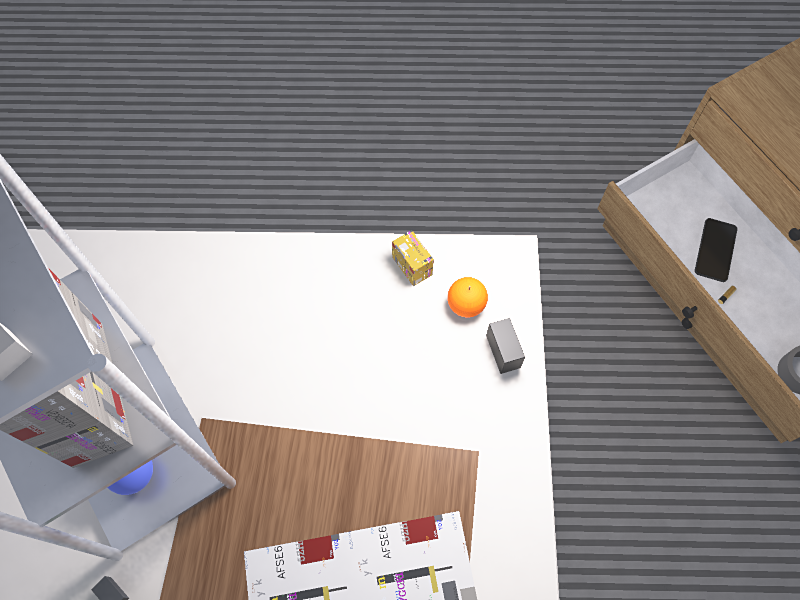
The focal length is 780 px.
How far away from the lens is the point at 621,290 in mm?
2230

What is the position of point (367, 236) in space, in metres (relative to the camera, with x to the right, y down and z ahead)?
(-0.052, -0.102, 1.245)

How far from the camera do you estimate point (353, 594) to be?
102.7cm

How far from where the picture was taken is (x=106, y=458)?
83.8 centimetres

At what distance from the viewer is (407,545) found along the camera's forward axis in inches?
41.40

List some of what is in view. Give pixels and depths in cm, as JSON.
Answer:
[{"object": "box", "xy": [412, 258], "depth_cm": 116.6}]

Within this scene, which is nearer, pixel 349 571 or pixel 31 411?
pixel 31 411

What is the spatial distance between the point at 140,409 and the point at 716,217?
1535 millimetres

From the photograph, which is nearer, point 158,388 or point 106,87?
point 158,388

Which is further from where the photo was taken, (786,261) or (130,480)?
(786,261)

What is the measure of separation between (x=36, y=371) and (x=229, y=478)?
0.476 metres

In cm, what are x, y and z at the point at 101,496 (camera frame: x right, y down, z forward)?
(-41.2, 27.1, 107.2)

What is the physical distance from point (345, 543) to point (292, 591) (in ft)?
0.301

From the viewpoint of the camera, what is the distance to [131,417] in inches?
33.71

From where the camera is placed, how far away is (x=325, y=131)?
8.058 ft

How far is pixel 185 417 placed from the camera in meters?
1.116

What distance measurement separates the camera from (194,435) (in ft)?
3.626

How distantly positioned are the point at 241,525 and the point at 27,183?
1.746 meters
